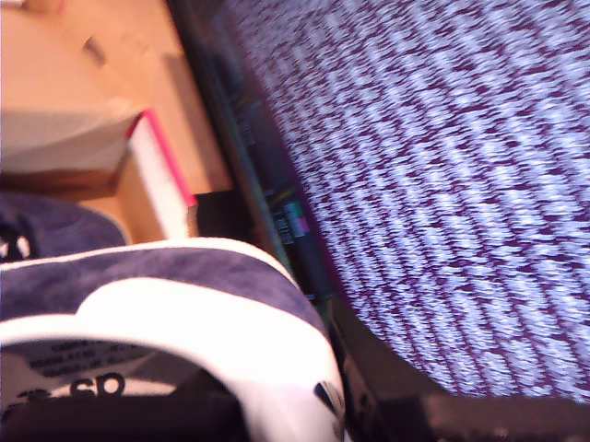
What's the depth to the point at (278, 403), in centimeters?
7.2 cm, roughly.

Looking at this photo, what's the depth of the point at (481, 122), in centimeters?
Approximately 19.6 cm.

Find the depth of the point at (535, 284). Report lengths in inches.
About 7.5 in.

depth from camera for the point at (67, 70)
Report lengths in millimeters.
Estimated at 308 mm.

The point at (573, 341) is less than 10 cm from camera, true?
no

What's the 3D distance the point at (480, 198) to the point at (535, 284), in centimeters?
About 4.5 cm.

